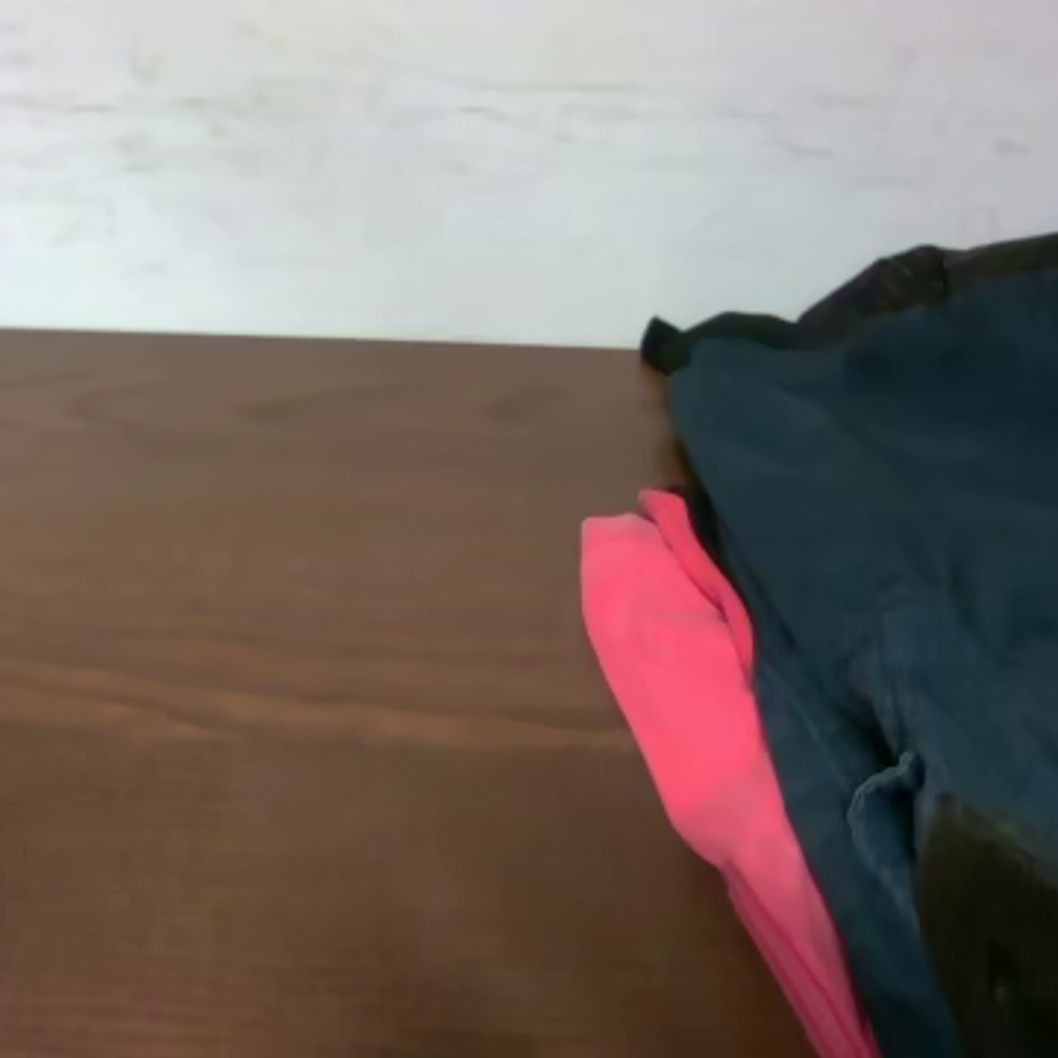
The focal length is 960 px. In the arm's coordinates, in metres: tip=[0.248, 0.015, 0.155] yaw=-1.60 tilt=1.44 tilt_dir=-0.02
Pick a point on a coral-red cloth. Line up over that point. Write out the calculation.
Coral-red cloth: pixel (700, 706)
Where the gripper would land: below the picture
Error right in the picture ≈ 0.087 m
Error up in the picture ≈ 0.188 m
Picture right, in the arm's axes = (cos(yaw), sin(yaw)) = (cos(-1.60), sin(-1.60)) = (-0.029, -1.000)
Picture up, in the arm's axes = (-sin(yaw), cos(yaw)) = (1.000, -0.029)
Move = error right × picture right + error up × picture up = 0.087 × (-0.029, -1.000) + 0.188 × (1.000, -0.029) = (0.185, -0.092) m
New position = tip + move = (0.248, 0.015) + (0.185, -0.092) = (0.433, -0.077) m
Distance to move = √(0.185² + (-0.092)²) = 0.207 m
Lined up before the move (within 0.02 m)? 0.207 ≥ 0.02, so no
